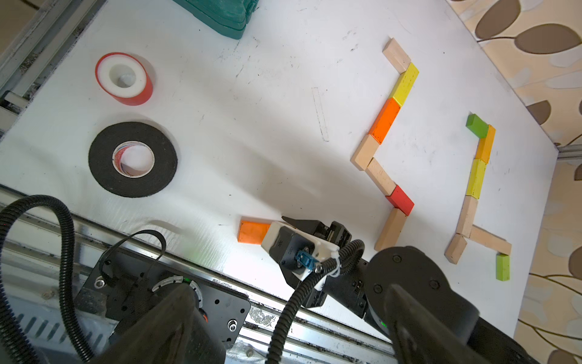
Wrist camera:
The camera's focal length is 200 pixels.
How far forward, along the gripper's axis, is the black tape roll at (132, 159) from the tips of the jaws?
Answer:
18.1 centimeters
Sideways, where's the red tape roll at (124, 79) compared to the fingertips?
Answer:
20.0 centimeters to the left
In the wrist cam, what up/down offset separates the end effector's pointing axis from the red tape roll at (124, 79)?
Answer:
8.0 centimeters up
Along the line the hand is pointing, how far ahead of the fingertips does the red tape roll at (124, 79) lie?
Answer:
20.9 centimeters
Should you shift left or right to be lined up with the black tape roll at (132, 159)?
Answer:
Left
